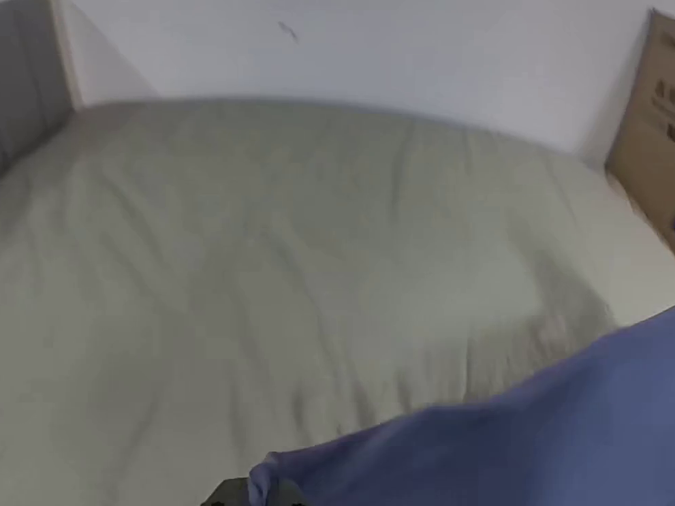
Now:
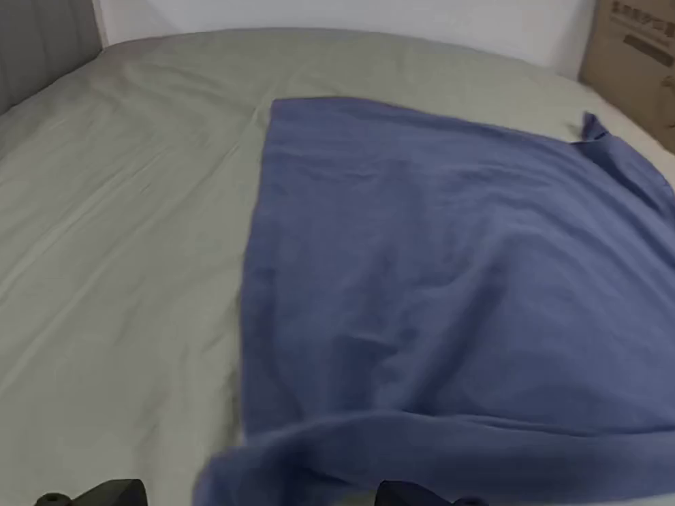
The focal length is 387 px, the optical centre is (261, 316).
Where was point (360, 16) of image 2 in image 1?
[361, 86]
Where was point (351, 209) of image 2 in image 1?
out of view
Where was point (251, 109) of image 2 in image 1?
[171, 321]
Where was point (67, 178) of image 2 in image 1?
out of view
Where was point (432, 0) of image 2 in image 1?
[447, 70]
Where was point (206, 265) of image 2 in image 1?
out of view
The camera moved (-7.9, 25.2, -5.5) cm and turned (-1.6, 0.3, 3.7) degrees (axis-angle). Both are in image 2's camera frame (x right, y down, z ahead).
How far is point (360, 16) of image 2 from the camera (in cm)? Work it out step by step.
Match in image 1: (361, 86)
Lens distortion: too large to triangulate
Estimated depth ≈ 85.6 cm
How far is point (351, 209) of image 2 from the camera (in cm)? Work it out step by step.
Match in image 1: out of view, so can't triangulate
Estimated depth ≈ 28.5 cm
